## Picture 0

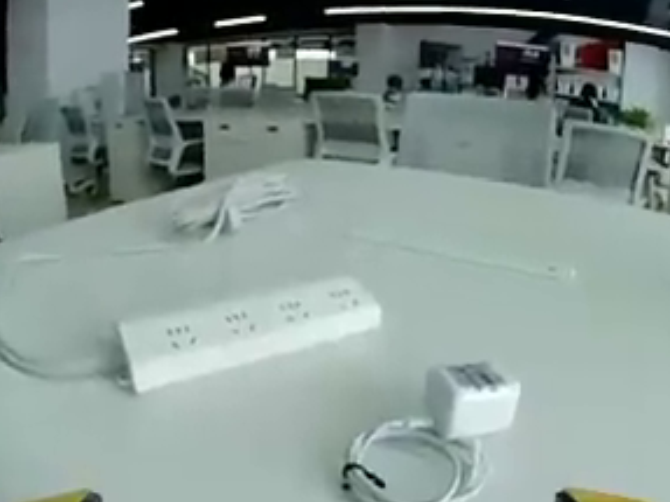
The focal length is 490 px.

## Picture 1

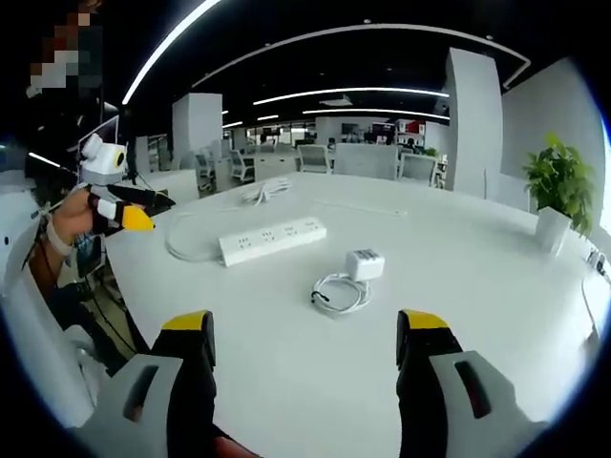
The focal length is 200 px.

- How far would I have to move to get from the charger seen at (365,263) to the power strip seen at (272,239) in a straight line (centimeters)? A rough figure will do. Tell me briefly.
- 17 cm
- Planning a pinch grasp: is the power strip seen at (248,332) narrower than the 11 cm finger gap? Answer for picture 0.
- Yes.
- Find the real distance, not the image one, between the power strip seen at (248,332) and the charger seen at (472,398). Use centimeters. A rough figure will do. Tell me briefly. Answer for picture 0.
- It's about 17 cm.
